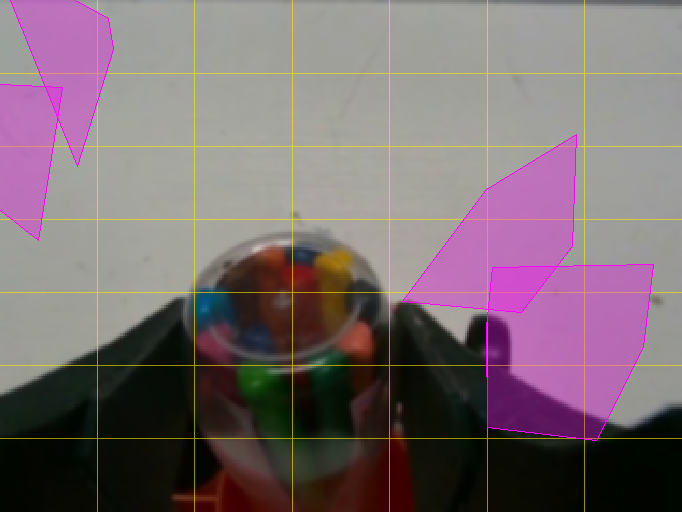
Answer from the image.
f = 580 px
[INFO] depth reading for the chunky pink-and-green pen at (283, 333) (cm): 12.3
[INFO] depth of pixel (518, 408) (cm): 8.0
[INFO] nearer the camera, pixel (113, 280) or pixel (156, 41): pixel (113, 280)
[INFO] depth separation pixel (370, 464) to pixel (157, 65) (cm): 24.0
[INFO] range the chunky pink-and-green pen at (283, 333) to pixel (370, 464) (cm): 4.0
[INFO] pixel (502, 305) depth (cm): 32.0
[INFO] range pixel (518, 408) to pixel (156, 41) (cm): 37.8
